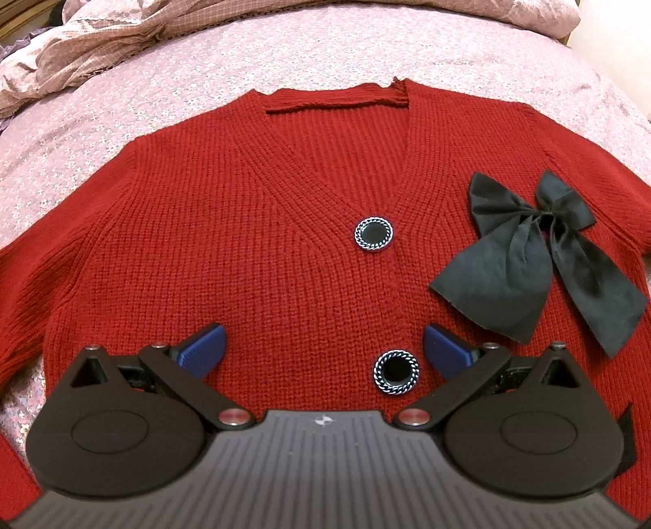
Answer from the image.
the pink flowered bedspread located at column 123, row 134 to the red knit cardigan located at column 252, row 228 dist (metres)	0.225
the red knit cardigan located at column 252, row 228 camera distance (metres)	0.173
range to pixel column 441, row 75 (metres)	0.289
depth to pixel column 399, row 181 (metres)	0.191
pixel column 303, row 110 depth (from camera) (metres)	0.237
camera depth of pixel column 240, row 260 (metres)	0.162
